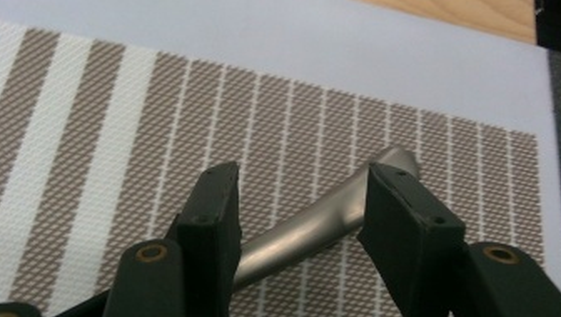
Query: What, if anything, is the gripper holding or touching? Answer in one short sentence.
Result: The gripper's fingers are on either side of a smooth metal handle, seemingly gripping it or about to.
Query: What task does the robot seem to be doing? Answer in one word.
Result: Grasping
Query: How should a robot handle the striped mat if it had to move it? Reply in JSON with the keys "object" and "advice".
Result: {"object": "striped mat", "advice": "Clear anything off it first, then pinch it by an edge and lift gently, since it is thin and flat."}
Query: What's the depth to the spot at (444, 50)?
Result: ~15.7 centimetres
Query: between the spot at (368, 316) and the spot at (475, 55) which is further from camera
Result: the spot at (475, 55)
